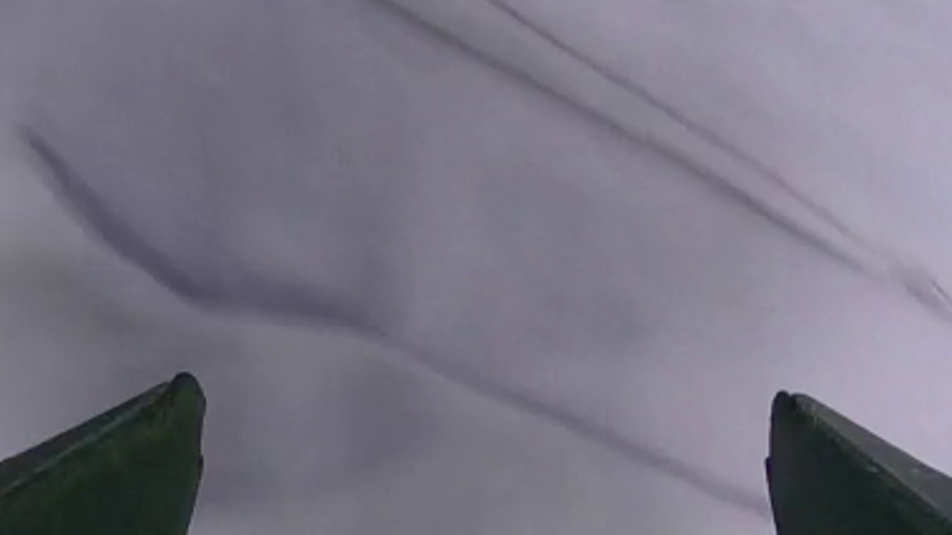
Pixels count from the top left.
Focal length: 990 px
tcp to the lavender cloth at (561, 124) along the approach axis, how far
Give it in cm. I'd say 7 centimetres.
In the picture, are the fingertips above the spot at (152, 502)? Yes.
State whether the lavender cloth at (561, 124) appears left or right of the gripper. right
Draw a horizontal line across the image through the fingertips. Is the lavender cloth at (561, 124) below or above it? In the image, the lavender cloth at (561, 124) is above the fingertips.
